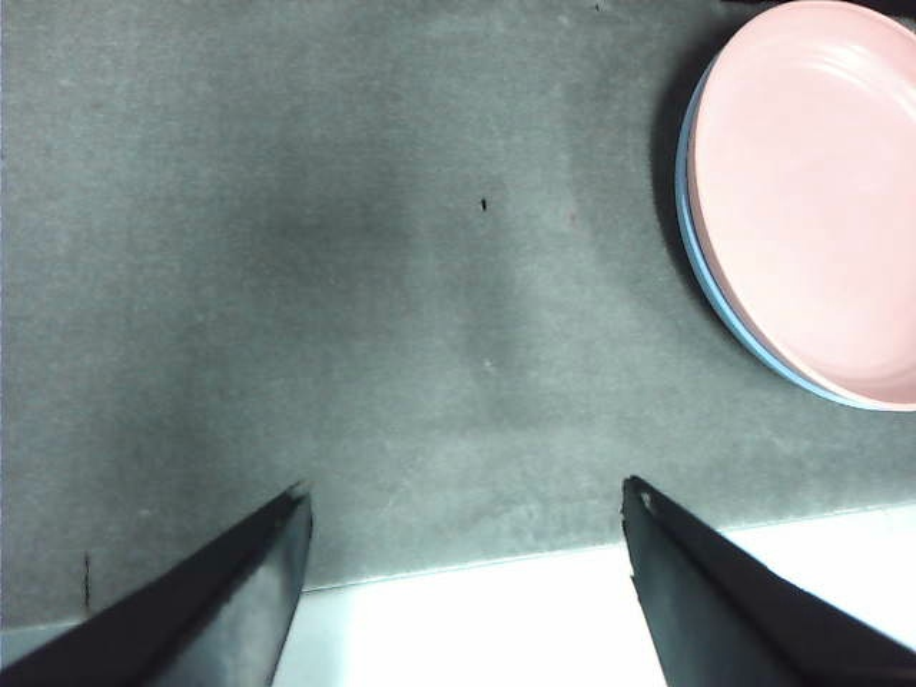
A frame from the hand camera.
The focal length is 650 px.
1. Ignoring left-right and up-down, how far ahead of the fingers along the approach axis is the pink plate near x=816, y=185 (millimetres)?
233
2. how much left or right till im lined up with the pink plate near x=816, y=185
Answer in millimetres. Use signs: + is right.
175
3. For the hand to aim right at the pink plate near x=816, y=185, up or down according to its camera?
up
